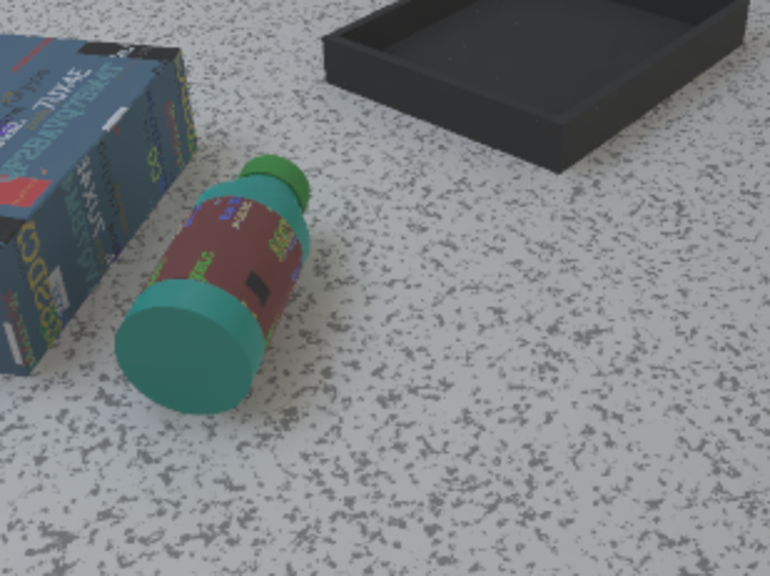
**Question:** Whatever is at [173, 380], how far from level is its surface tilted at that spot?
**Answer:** ~90°.

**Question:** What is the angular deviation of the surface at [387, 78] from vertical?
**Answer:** ~0°.

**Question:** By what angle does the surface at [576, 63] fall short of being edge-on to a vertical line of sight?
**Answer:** ~90°.

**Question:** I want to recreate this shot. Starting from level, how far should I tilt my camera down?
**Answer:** ~37°.

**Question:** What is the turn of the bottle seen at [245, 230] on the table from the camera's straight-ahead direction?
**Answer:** ~13°.

